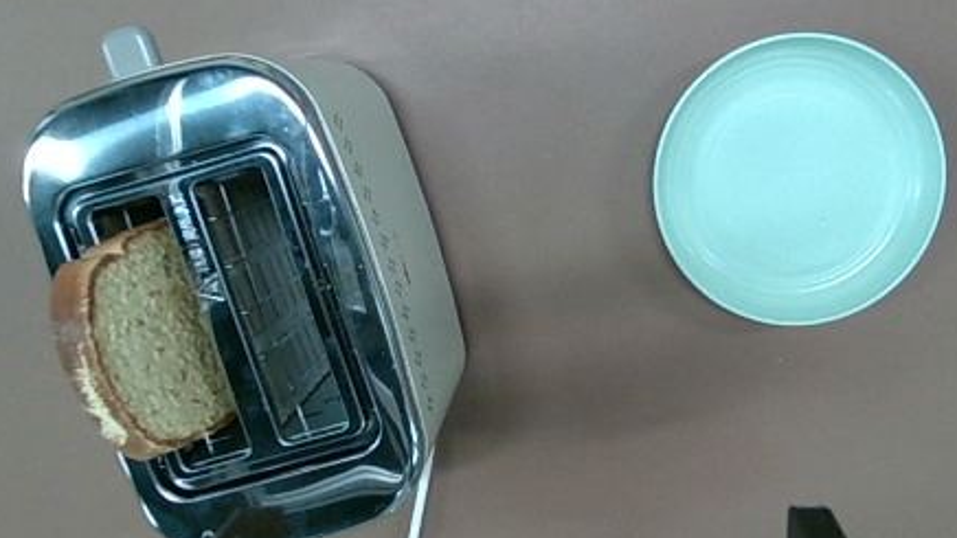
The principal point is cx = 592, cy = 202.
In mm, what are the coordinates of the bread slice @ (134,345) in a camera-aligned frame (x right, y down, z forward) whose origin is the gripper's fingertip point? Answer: (-201, 4, 225)
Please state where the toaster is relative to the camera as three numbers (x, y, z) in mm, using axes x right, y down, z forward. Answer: (-151, -18, 404)
